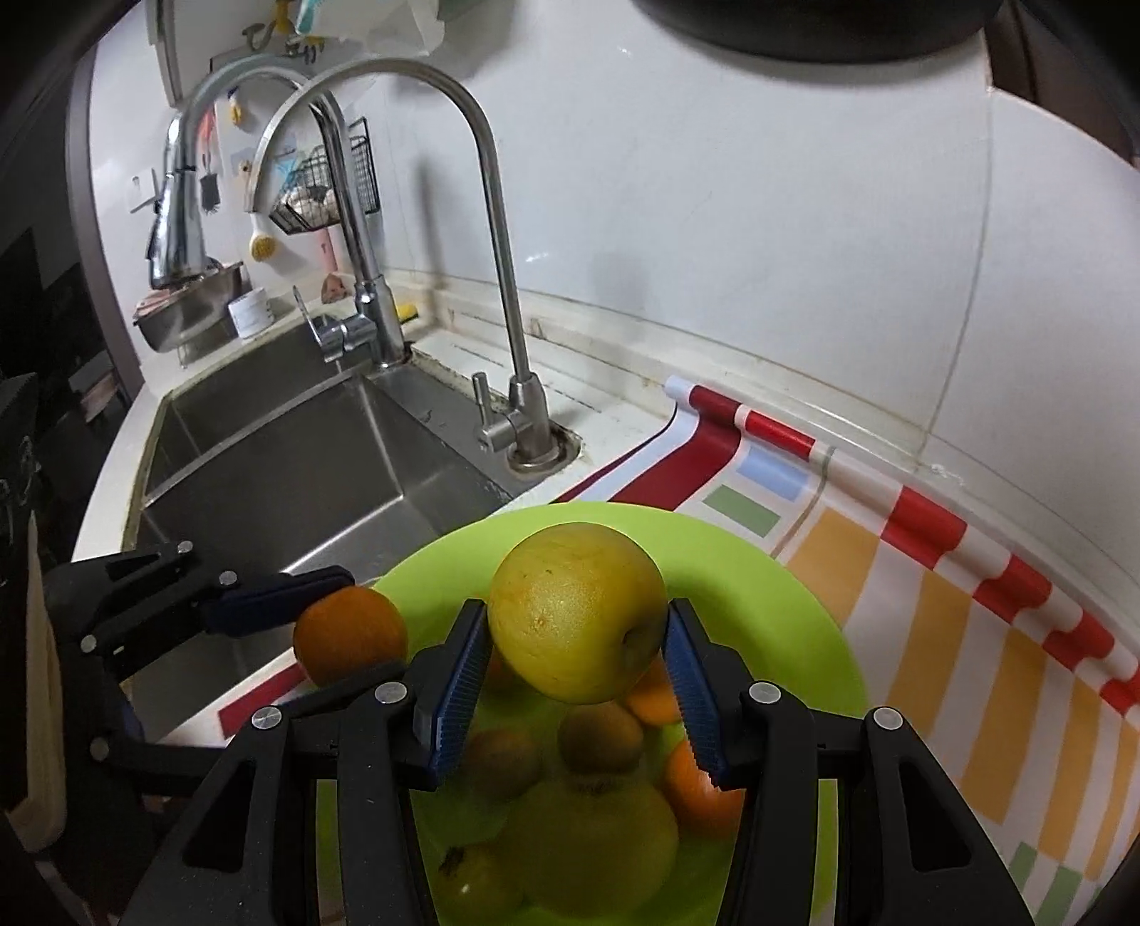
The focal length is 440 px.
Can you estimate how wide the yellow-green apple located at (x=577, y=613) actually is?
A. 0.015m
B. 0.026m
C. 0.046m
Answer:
C
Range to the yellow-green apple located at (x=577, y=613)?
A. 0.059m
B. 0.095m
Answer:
B
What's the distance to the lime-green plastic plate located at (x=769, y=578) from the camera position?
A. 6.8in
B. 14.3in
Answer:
A
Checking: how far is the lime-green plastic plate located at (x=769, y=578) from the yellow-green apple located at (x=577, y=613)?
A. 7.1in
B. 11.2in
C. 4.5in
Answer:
C
